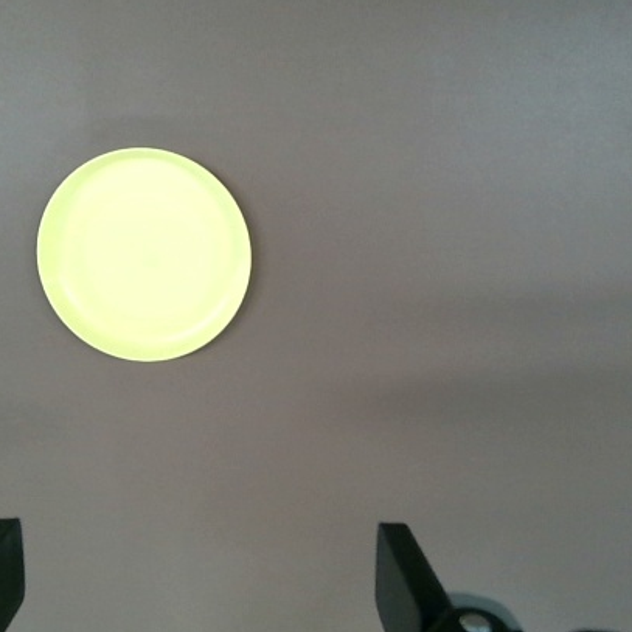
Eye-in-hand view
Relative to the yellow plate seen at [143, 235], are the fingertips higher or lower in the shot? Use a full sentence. In the shot, the fingertips appear lower than the yellow plate seen at [143, 235].
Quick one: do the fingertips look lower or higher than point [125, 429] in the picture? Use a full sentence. In the picture, the fingertips appear lower than point [125, 429].
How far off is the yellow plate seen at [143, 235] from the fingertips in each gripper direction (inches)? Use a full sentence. It's 2.9 inches to the left, 3.6 inches up and 14.7 inches forward.
